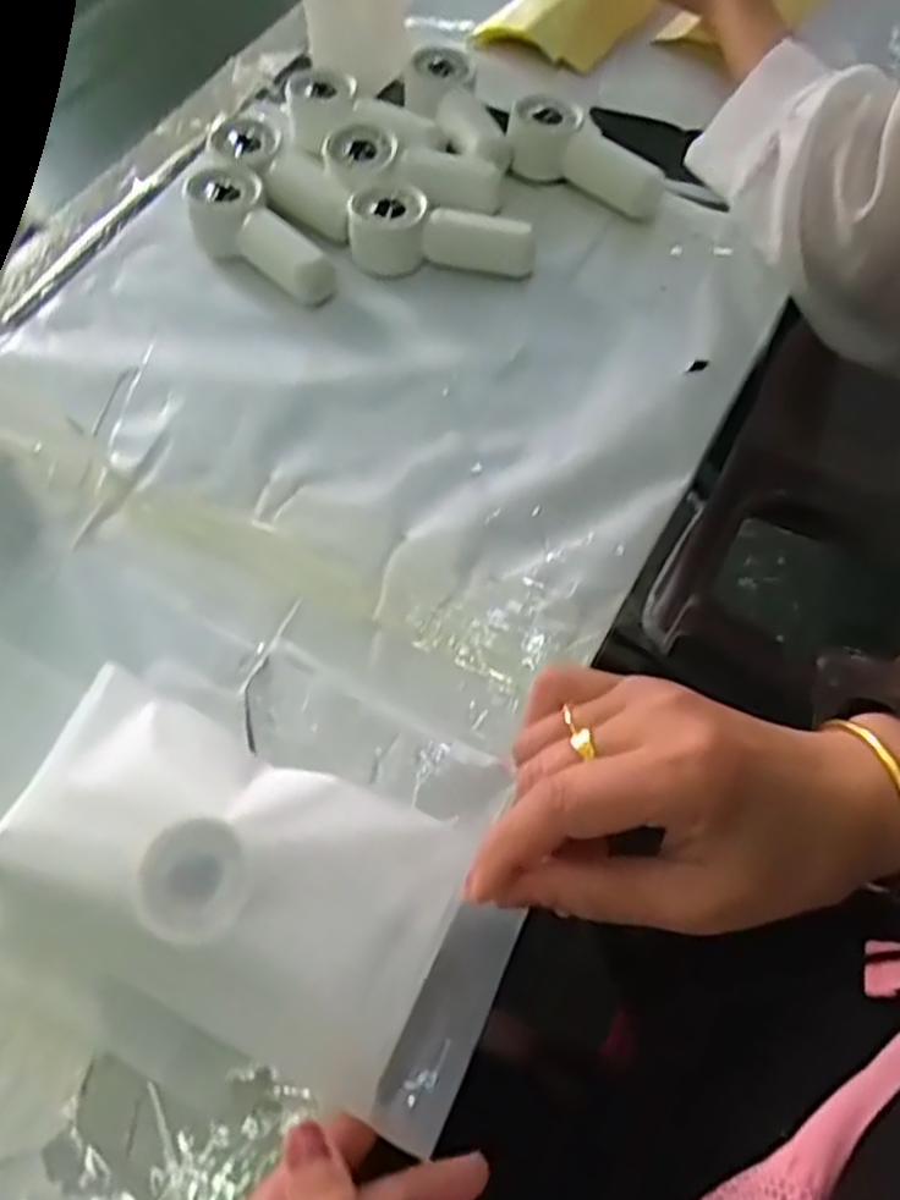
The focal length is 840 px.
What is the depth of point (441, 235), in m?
0.485
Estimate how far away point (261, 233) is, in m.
0.486
